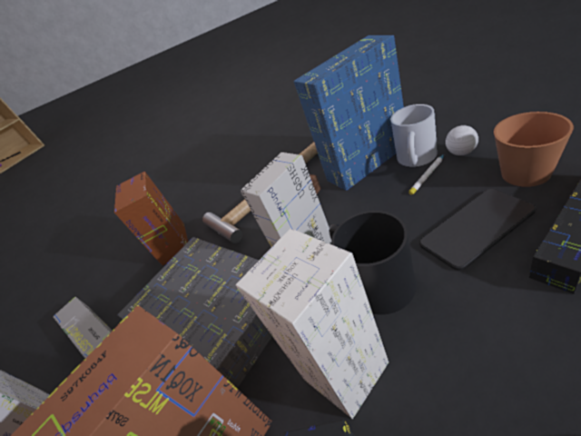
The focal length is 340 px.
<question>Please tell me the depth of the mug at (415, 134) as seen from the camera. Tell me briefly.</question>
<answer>The camera is 57.8 centimeters from the mug at (415, 134).</answer>
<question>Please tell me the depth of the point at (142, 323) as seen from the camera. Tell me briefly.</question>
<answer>The camera is 27.7 centimeters from the point at (142, 323).</answer>
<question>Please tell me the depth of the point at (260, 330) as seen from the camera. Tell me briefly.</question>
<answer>The camera is 43.7 centimeters from the point at (260, 330).</answer>
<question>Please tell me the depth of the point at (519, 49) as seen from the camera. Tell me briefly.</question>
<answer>The camera is 80.8 centimeters from the point at (519, 49).</answer>
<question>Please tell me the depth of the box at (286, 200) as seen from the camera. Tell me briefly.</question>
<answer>The camera is 45.1 centimeters from the box at (286, 200).</answer>
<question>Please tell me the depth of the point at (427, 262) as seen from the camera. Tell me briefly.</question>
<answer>The camera is 46.4 centimeters from the point at (427, 262).</answer>
